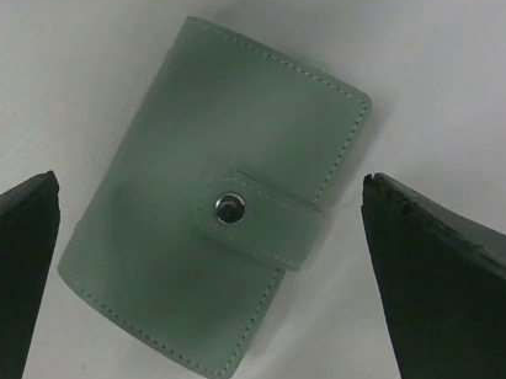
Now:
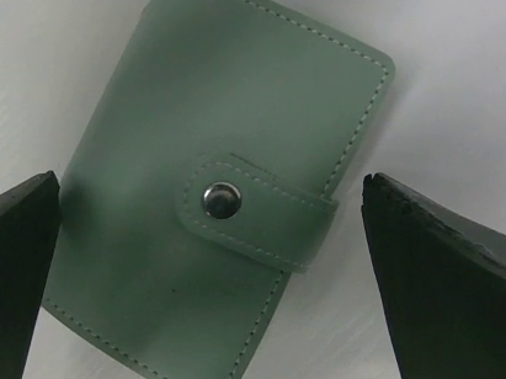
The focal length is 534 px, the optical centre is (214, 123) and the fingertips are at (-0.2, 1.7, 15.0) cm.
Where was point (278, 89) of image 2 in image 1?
[272, 120]
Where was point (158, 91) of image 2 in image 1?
[176, 120]
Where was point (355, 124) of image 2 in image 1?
[339, 149]
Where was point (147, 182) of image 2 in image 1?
[168, 193]
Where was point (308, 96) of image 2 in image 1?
[295, 127]
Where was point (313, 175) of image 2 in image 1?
[305, 190]
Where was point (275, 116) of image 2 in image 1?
[269, 142]
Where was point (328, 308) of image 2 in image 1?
[323, 300]
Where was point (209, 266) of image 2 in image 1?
[219, 263]
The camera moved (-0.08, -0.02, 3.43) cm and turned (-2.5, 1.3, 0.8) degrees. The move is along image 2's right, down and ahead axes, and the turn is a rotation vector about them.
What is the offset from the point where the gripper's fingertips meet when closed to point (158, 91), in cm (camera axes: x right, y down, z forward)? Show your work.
Match in image 1: (176, 120)
Lens distortion: small
With the camera's turn undone = (176, 120) rotated by (2.5, -1.3, -0.8) degrees = (164, 97)
Disparity in x = 164 - 158 = 6 px, too small to triangulate
Depth ≈ 14.2 cm
Right of the camera = (x - centre x) * depth / focal length = (158 - 214) * 14.2 / 534 = -1.5 cm
Down from the camera = (y - centre y) * depth / focal length = (91 - 123) * 14.2 / 534 = -0.9 cm
Offset = (right, down, depth) - fingertips = (-1.5, -0.9, 14.2) - (-0.2, 1.7, 15.0) = (-1.3, -2.6, -0.8) cm
If I closed now, would that point be between the fingertips? no
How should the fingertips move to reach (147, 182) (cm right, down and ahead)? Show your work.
Match in image 1: (168, 193)
Lens distortion: small
With the camera's turn undone = (168, 193) rotated by (2.5, -1.3, -0.8) degrees = (157, 170)
Disparity in y = 170 - 182 = -12 px
Pixels from centre = 170 - 123 = 47 px
Depth = (focal length * move down - pixels from centre * move ahead) / disparity = (534 * (-0.02) - 47 * 3.43) / (-12) = (-10.68 - 161.21) / (-12) = -171.89 / (-12) = 14.3 cm
Right of the camera = (x - centre x) * depth / focal length = (147 - 214) * 14.3 / 534 = -1.8 cm
Down from the camera = (y - centre y) * depth / focal length = (182 - 123) * 14.3 / 534 = 1.6 cm
Offset = (right, down, depth) - fingertips = (-1.8, 1.6, 14.3) - (-0.2, 1.7, 15.0) = (-1.6, -0.1, -0.7) cm
If I closed now, would that point be between the fingertips? yes
